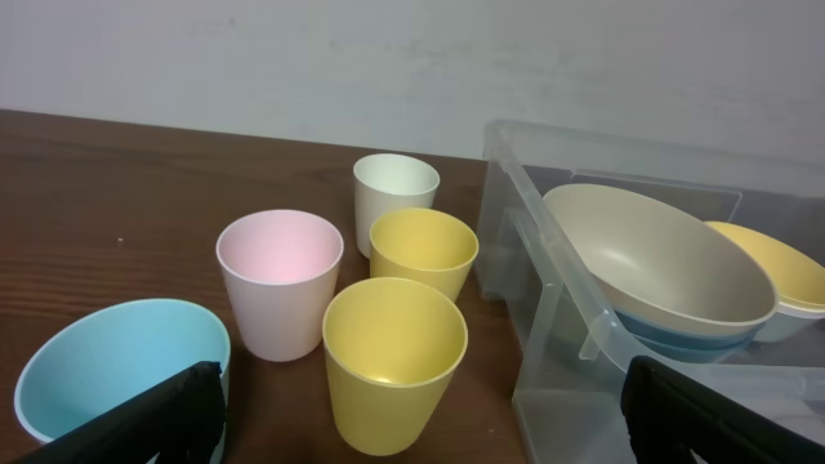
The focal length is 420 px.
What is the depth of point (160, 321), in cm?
21.0
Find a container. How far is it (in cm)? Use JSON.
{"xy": [754, 192], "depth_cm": 43.2}
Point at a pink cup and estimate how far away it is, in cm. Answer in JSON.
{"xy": [279, 249], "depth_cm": 29.5}
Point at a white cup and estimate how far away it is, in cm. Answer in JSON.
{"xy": [396, 179], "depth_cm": 39.8}
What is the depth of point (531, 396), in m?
0.26
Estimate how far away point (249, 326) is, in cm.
26.3
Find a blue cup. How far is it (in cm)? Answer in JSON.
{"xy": [138, 340], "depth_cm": 20.9}
